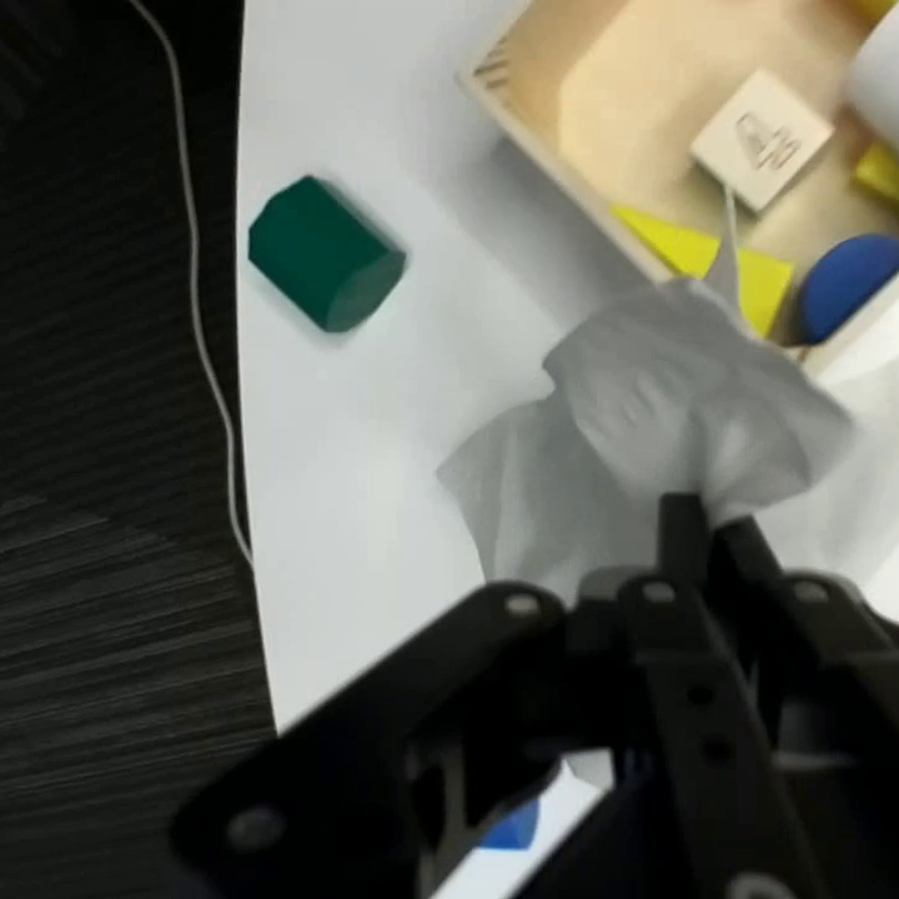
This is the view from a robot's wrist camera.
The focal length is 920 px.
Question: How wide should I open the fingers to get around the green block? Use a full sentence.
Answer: The green block is approximately 3.7 centimetres in width.

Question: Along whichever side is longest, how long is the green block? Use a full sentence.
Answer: Along its longest axis, the green block measures 5.2 centimetres.

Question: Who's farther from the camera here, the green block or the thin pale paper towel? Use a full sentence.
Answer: For the green block versus the thin pale paper towel, the deeper object is the green block.

